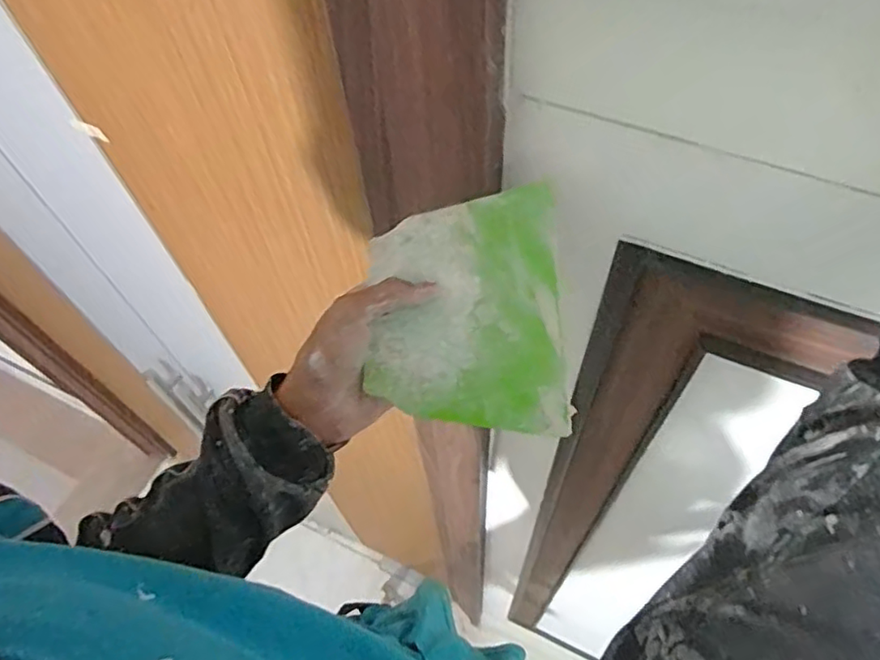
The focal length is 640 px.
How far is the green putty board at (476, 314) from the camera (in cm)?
41.8
